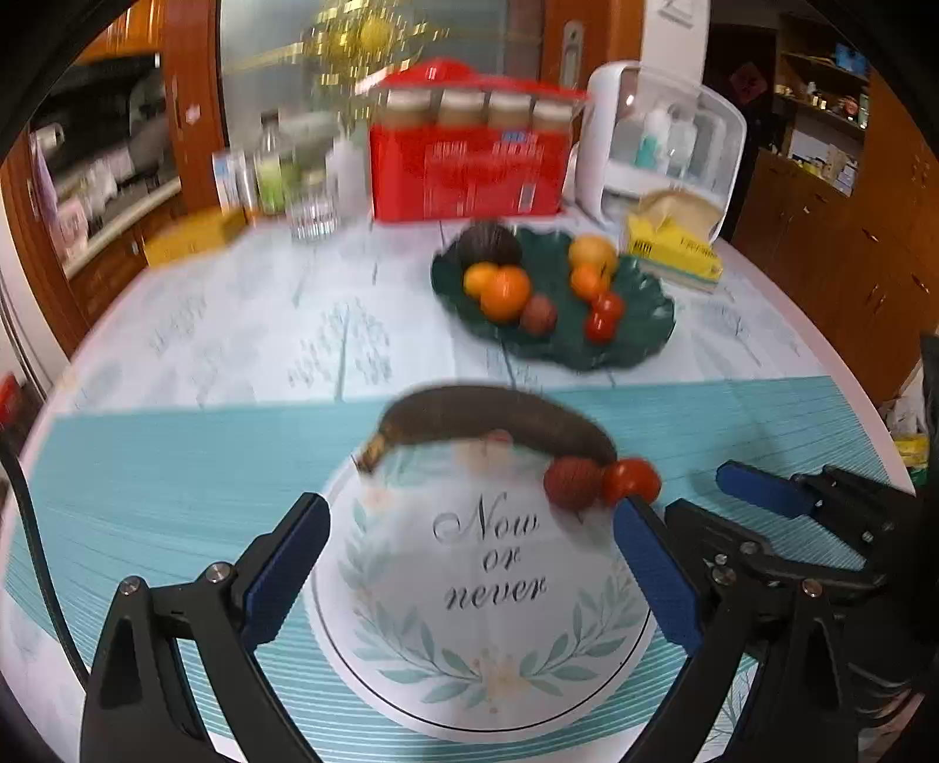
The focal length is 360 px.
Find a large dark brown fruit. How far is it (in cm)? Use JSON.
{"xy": [487, 239], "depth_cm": 31.8}
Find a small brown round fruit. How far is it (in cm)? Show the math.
Location: (572, 480)
Opposite edges: (567, 510), (576, 456)
Size in pixels = √((576 - 567)² + (510 - 456)²) = 55 px
Real size ≈ 3.0 cm
Distance = focal length · real size / size in pixels = 360 · 3.0 / 55 = 19.6 cm
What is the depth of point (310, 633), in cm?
14.2
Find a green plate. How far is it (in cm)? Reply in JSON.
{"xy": [647, 324], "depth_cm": 30.4}
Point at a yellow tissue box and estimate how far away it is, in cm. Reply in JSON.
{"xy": [666, 250], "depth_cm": 37.2}
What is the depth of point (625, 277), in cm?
35.9
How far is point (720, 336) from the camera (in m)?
0.328
